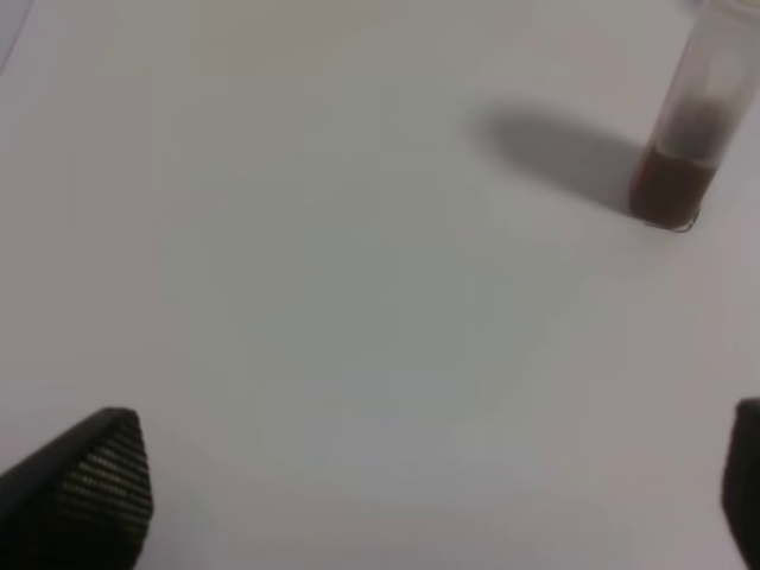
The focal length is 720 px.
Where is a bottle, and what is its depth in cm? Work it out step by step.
Location: (714, 86)
Opposite edges: (666, 96), (737, 124)
Span in pixels = sqrt((737 - 666)**2 + (124 - 96)**2) = 76 px
True span ~ 3.8 cm
Depth = focal length * true span / span in pixels = 720 * 3.8 / 76 = 36.0 cm
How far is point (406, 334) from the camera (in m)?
0.369
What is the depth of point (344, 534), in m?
0.308
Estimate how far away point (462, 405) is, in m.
0.346
